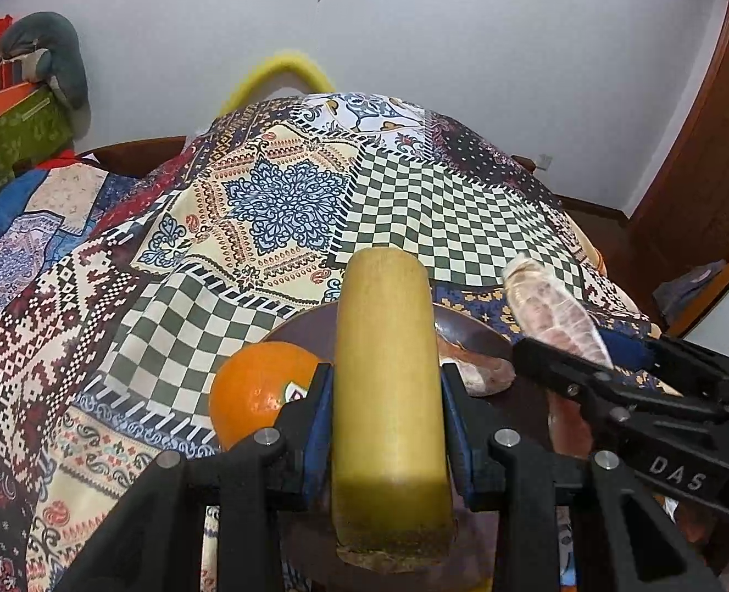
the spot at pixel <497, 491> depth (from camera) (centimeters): 6.3
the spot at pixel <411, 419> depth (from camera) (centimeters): 9.1
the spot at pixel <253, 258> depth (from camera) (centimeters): 26.1
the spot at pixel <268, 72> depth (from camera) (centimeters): 101.1
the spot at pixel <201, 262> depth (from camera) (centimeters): 22.4
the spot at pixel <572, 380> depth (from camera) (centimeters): 10.9
